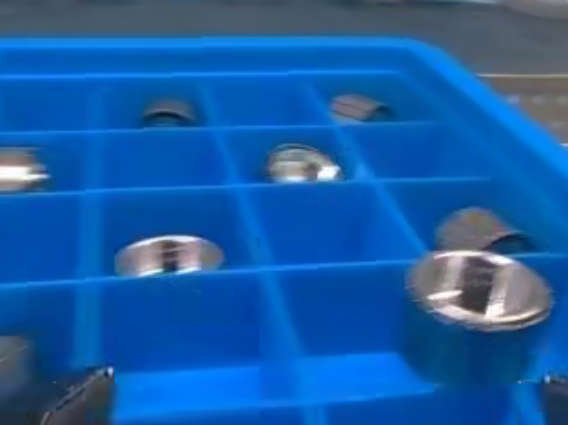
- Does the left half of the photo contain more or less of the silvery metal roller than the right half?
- less
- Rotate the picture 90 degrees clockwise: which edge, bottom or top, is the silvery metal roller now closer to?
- bottom
